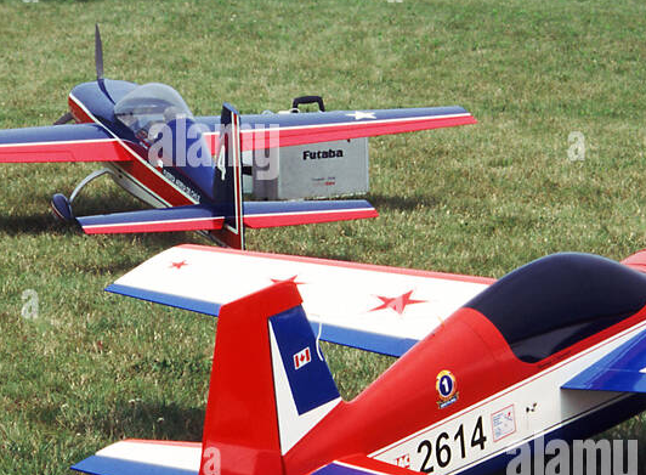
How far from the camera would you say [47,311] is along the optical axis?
8.05m

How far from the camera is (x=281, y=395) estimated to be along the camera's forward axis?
16.1 feet

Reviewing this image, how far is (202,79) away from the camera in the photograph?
45.2 ft

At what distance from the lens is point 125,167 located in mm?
9638

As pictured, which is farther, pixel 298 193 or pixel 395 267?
pixel 298 193

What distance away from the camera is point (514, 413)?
564 cm

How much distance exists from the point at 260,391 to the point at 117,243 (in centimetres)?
478

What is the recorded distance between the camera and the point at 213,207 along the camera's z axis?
8.73 metres

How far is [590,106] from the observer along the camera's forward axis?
43.2ft

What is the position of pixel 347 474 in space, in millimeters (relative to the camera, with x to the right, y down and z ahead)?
(82, 800, 4946)

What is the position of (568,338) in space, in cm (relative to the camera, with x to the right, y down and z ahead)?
(97, 40, 584)

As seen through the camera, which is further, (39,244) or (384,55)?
(384,55)

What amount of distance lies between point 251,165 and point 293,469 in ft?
16.3

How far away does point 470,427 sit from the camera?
5.47 meters

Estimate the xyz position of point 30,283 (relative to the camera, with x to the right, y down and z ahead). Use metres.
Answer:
(-1.73, 0.27, 8.49)

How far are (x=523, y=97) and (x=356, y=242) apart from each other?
4.59 metres

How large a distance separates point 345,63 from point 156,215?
6.44 metres

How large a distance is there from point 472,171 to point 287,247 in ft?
7.44

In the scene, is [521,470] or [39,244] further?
[39,244]

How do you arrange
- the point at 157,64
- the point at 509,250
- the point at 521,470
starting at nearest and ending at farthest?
the point at 521,470, the point at 509,250, the point at 157,64

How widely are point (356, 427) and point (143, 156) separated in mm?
4643

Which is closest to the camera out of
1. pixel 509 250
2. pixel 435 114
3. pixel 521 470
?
pixel 521 470

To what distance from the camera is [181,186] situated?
9.09 meters
